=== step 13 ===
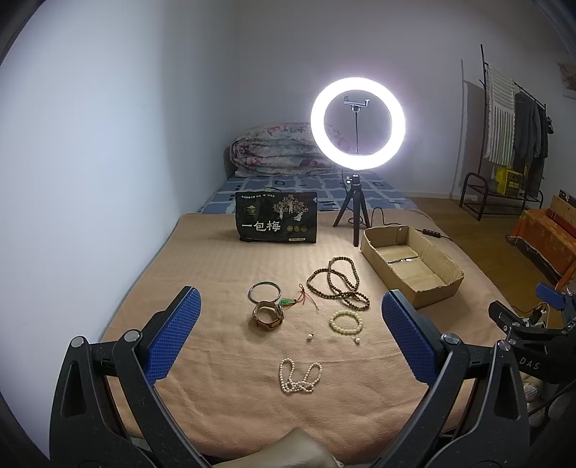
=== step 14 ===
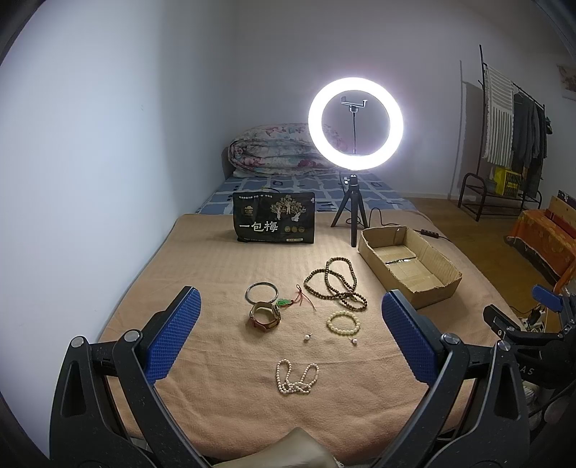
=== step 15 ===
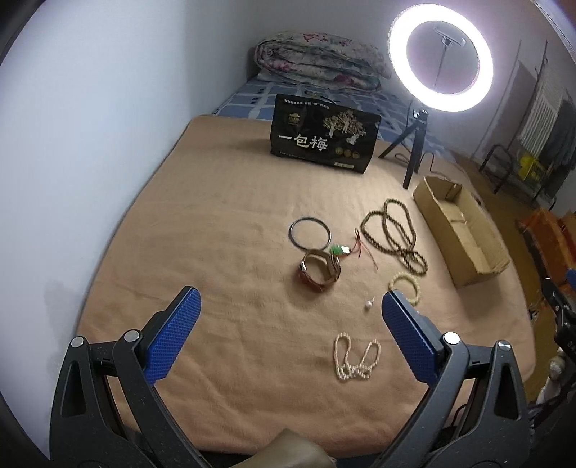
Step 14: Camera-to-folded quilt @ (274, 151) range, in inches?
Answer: 51.2
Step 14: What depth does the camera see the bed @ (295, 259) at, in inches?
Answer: 22.5
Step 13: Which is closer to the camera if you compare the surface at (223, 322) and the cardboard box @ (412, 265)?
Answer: surface at (223, 322)
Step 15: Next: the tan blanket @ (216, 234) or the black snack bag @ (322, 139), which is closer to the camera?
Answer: tan blanket
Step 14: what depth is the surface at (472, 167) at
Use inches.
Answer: 69.3
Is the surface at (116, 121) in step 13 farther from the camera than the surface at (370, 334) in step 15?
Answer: yes
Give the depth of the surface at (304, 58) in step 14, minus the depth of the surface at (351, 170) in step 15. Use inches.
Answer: 34.4
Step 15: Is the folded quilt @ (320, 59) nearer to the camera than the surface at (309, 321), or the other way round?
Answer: surface at (309, 321)
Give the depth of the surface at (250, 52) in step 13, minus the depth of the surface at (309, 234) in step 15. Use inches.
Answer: 38.3
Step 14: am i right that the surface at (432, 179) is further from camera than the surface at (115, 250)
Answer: yes
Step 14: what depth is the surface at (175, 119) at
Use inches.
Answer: 26.7
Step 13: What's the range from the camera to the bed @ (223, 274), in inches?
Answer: 20.4
